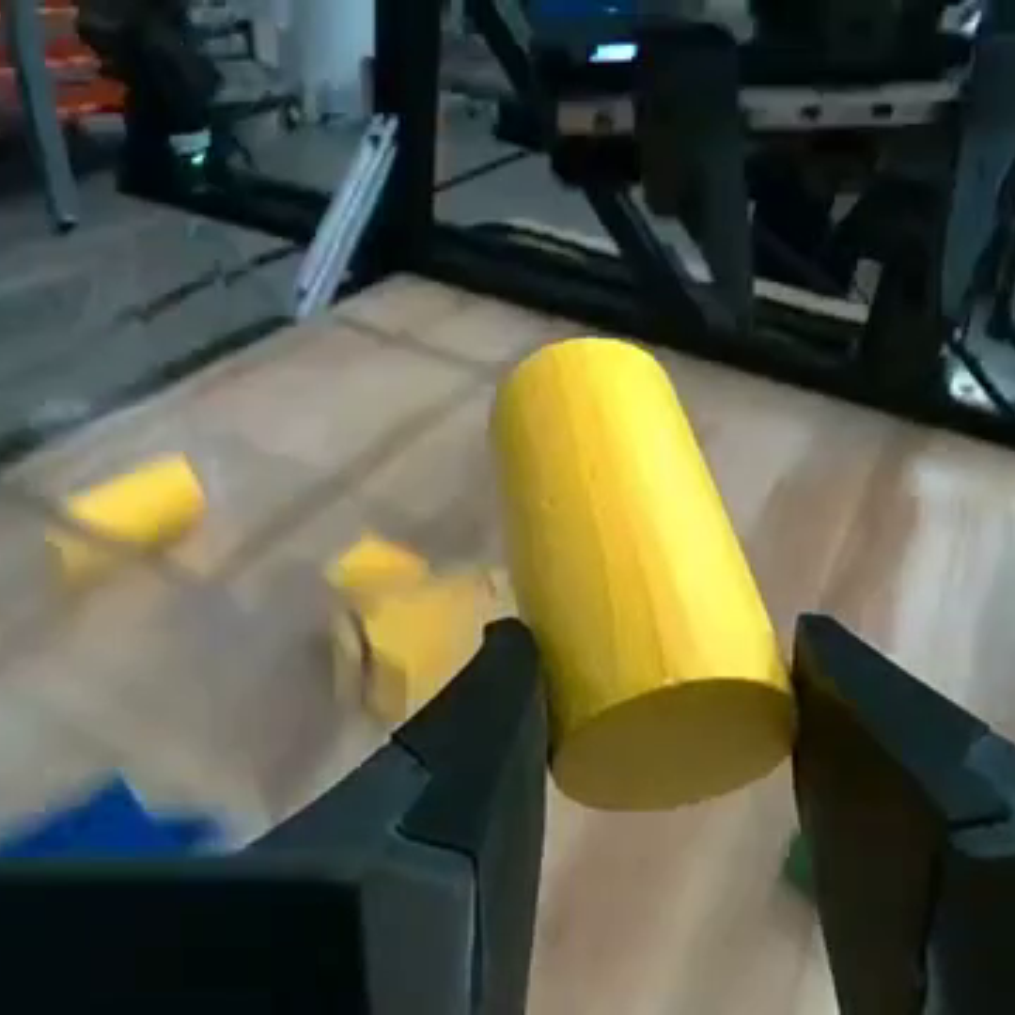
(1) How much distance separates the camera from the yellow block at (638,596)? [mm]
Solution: 93 mm
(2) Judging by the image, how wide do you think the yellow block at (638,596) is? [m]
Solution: 0.025 m
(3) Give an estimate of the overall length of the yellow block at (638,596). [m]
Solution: 0.060 m
